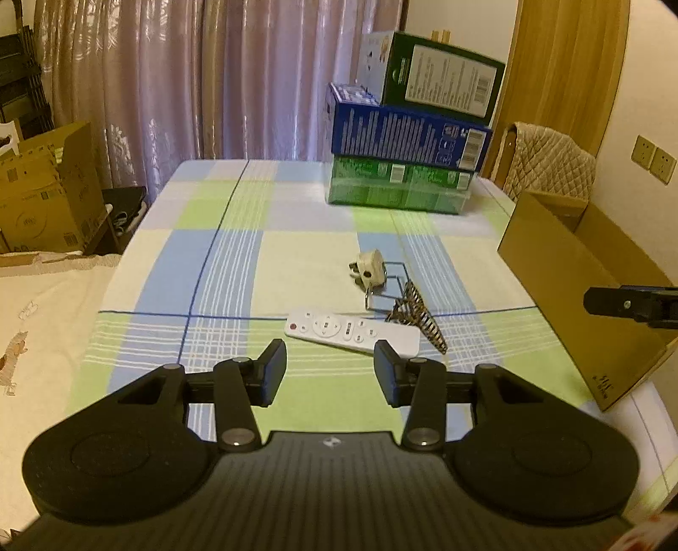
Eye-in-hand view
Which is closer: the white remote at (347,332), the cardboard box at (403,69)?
white remote
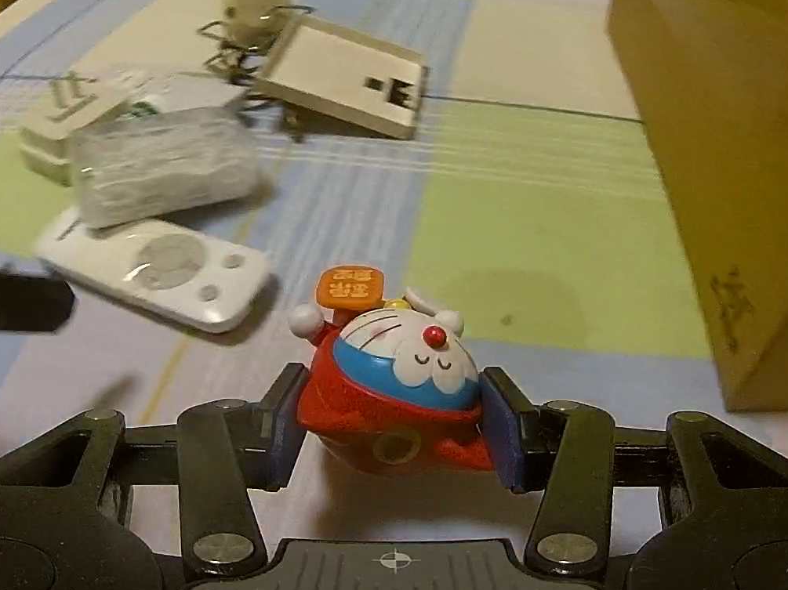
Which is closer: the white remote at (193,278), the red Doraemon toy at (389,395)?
red Doraemon toy
